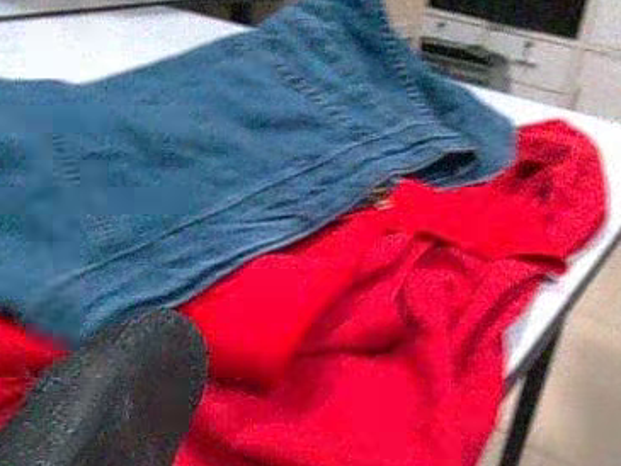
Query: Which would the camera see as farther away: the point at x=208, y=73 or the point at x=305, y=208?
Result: The point at x=208, y=73.
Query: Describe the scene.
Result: A blue denim garment and a red fabric garment lie overlapping on a table. A dark, rounded gripper finger reaches in from the lower left. Pale cabinet-like furniture and a light floor are visible in the background.
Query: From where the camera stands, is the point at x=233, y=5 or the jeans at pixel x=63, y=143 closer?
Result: The jeans at pixel x=63, y=143.
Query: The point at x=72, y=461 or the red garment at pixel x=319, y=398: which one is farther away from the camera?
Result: The red garment at pixel x=319, y=398.
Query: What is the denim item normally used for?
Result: It is normally worn as clothing.
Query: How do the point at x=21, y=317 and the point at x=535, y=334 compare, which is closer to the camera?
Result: The point at x=21, y=317.
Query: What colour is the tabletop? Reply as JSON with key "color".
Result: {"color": "white"}
